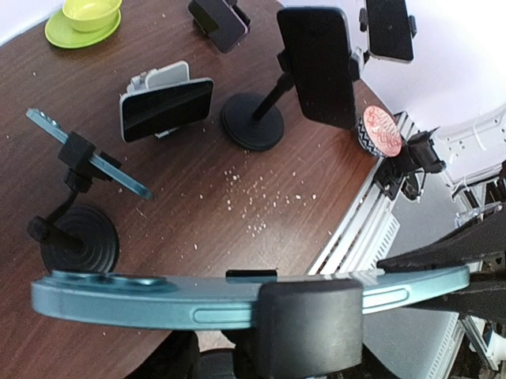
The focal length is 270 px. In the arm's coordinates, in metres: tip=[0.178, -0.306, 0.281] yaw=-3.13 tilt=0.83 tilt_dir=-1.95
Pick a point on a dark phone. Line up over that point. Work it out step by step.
Dark phone: pixel (313, 31)
Where the gripper would land: (184, 297)
Gap right in the image: about 0.060 m
Gap up in the image: about 0.232 m
Image right, in the arm's axes = (cos(yaw), sin(yaw)) = (cos(-3.13), sin(-3.13)) = (-1.000, -0.012)
Image up, in the arm's axes = (-sin(yaw), cos(yaw)) = (0.012, -1.000)
Move = gap right * image right + gap up * image up = 0.060 * (-1.000, -0.012) + 0.232 * (0.012, -1.000) = (-0.057, -0.233) m
Target = tip + move = (0.178, -0.306) + (-0.057, -0.233) = (0.121, -0.539) m
Distance to move = sqrt((-0.057)^2 + (-0.233)^2) = 0.240 m
Lined up before moving (within 0.02 m)? 0.240 >= 0.02, so no
